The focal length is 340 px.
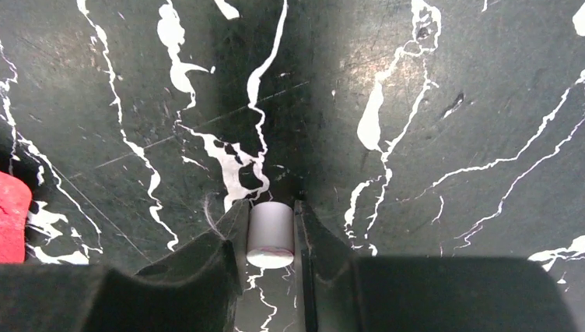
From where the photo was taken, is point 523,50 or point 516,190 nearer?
point 523,50

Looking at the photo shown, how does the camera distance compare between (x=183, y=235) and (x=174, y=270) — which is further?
(x=183, y=235)

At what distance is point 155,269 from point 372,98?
0.09m

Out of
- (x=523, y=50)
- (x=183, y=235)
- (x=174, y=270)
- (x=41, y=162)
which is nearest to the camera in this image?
(x=174, y=270)

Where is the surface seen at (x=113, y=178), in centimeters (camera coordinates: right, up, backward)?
(-7.8, -0.6, -14.5)

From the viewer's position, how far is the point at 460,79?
0.11 metres

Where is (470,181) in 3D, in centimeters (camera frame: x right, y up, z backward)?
(7.4, -0.6, -14.1)

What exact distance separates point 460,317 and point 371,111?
0.10 m

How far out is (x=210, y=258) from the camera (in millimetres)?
84

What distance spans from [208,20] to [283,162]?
2.32 inches

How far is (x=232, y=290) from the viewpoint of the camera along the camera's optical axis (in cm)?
11.9

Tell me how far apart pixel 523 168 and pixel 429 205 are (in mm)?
39

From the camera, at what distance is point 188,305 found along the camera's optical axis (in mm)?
65

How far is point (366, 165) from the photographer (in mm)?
137

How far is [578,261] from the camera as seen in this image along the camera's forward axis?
0.555 feet

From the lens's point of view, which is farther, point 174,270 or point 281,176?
point 281,176

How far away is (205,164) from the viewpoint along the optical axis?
0.14 m

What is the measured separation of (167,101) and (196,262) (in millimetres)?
67

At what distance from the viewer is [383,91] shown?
118 mm

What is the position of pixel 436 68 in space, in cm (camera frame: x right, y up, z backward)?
(4.8, 3.3, -11.2)

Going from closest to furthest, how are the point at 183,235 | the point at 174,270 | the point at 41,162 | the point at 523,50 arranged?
the point at 174,270
the point at 523,50
the point at 41,162
the point at 183,235

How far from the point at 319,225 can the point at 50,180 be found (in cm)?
12.1

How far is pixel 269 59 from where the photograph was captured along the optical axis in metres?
0.11
